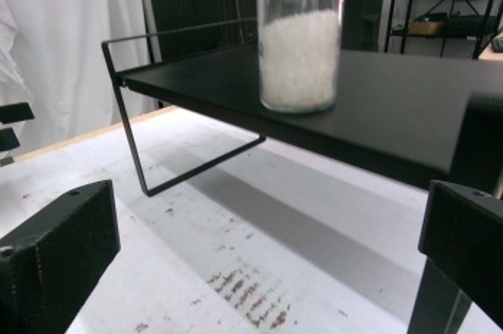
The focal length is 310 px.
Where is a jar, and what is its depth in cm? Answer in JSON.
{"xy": [299, 55], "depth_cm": 16.6}
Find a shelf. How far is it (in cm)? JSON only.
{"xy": [395, 108], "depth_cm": 17.8}
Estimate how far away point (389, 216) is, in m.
0.32
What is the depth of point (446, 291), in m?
0.13
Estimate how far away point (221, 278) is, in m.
0.27
